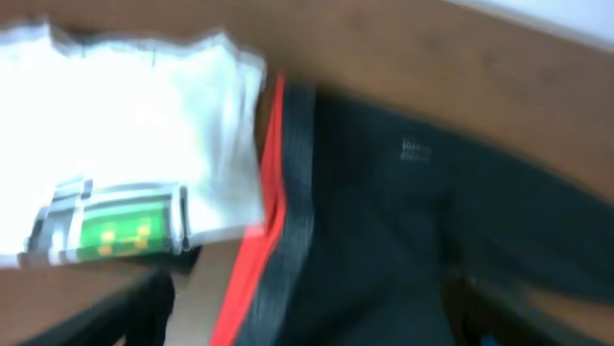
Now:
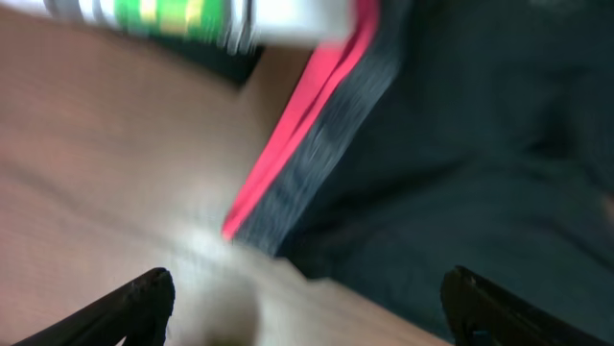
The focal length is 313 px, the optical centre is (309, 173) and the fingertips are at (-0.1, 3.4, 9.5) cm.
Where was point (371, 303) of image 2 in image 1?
out of view
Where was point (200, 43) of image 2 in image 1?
[149, 253]
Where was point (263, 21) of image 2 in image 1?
[197, 230]
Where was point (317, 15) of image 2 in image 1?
[237, 217]
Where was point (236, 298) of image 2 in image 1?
out of view
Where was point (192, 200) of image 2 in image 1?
out of view
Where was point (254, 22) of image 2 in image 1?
[190, 233]
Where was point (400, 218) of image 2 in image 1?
out of view
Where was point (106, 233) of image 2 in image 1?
out of view
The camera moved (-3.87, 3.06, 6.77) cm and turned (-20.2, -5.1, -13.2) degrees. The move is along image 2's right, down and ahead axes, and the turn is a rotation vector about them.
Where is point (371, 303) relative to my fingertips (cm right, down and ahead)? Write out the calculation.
In image 1: out of view, so can't triangulate
Depth by eye ≈ 29.5 cm
Right of the camera = (x − centre x) × depth ÷ focal length = (371 − 309) × 29.5 ÷ 313 = 5.8 cm
Down from the camera = (y − centre y) × depth ÷ focal length = (303 − 173) × 29.5 ÷ 313 = 12.3 cm
From the fingertips = (right, down, depth) − fingertips = (5.8, 12.3, 29.5) − (-0.1, 3.4, 9.5) = (5.9, 8.9, 20.0) cm
Between the fingers? no
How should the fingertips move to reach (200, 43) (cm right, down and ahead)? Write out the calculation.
In image 1: (149, 253)
Lens distortion: small
Corrected for the turn = (149, 253) rotated by (20.2, 5.1, 13.2) degrees = (183, 107)
Parallax in y = 107 − 43 = 64 px
Pixels from centre = 107 − 173 = -66 px
Depth = (focal length × move down − pixels from centre × move ahead) ÷ parallax = (313 × 3.06 − (-66) × 6.77) ÷ 64 = (957.78 − (-446.82)) ÷ 64 = 1404.6 ÷ 64 = 21.9 cm
Right of the camera = (x − centre x) × depth ÷ focal length = (200 − 309) × 21.9 ÷ 313 = -7.6 cm
Down from the camera = (y − centre y) × depth ÷ focal length = (43 − 173) × 21.9 ÷ 313 = -9.1 cm
From the fingertips = (right, down, depth) − fingertips = (-7.6, -9.1, 21.9) − (-0.1, 3.4, 9.5) = (-7.5, -12.5, 12.4) cm
Between the fingers? no
